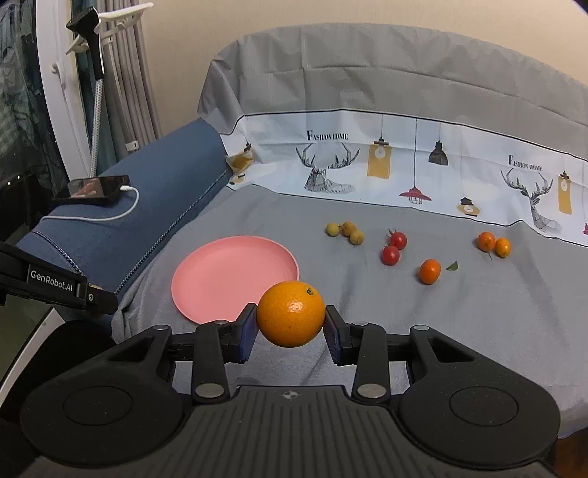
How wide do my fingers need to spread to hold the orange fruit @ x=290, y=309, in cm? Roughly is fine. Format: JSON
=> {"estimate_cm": 3}
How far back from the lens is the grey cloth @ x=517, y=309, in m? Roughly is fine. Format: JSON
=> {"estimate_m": 0.33}
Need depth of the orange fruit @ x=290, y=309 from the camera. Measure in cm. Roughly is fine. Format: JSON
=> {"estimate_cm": 12}
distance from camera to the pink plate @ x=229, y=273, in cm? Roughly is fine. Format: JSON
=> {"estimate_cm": 45}
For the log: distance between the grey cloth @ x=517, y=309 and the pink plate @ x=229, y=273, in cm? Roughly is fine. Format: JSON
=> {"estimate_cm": 49}
